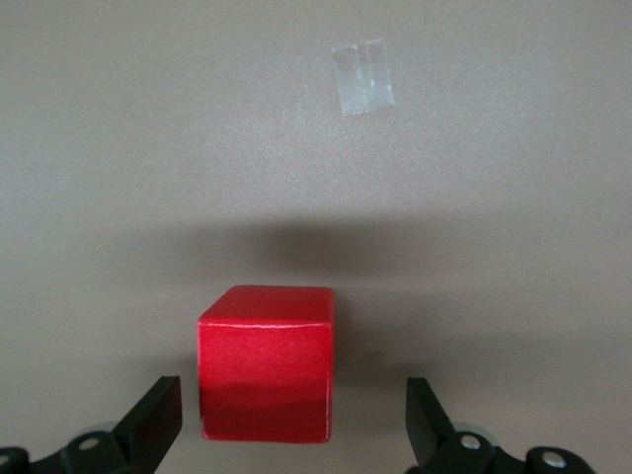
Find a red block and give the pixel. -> (265, 360)
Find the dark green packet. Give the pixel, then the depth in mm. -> I can't tell, because I don't see any dark green packet.
